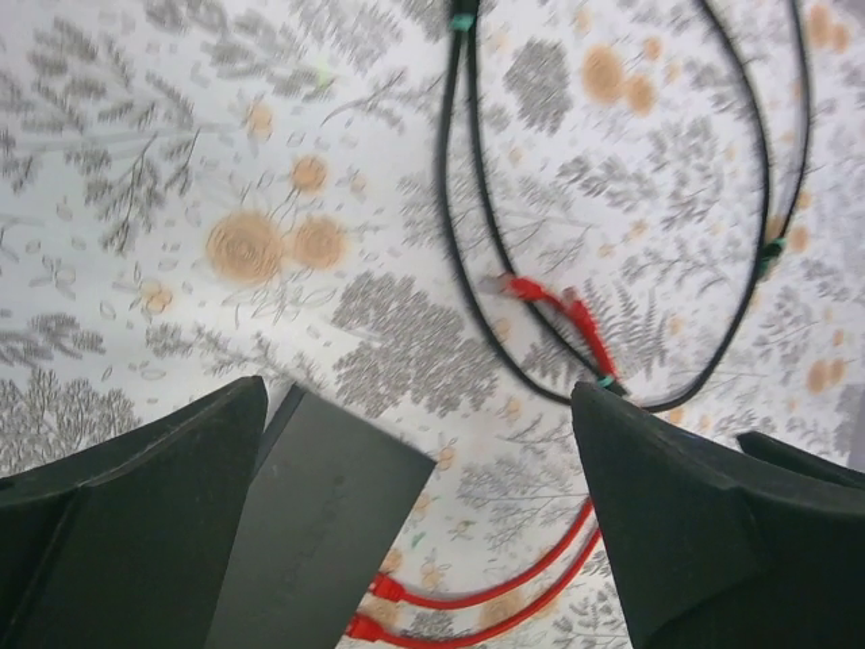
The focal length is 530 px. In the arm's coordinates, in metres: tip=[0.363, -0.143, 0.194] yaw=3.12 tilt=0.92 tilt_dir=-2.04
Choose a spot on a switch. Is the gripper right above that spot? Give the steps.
Switch: at (318, 527)
Where the gripper would land: (269, 339)
Error right in the image ≈ 0.019 m
Error up in the image ≈ -0.106 m
Image right, in the arm's axes = (cos(yaw), sin(yaw)) = (cos(3.12), sin(3.12)) = (-1.000, 0.022)
Image up, in the arm's axes = (-sin(yaw), cos(yaw)) = (-0.022, -1.000)
Move = error right * image right + error up * image up = 0.019 * (-1.000, 0.022) + (-0.106) * (-0.022, -1.000) = (-0.017, 0.106) m
Goal = tip + move = (0.363, -0.143) + (-0.017, 0.106) = (0.346, -0.037) m
Length of the move = sqrt((-0.017)^2 + 0.106^2) = 0.107 m
Lined up (within 0.02 m)? 0.107 >= 0.02, so no
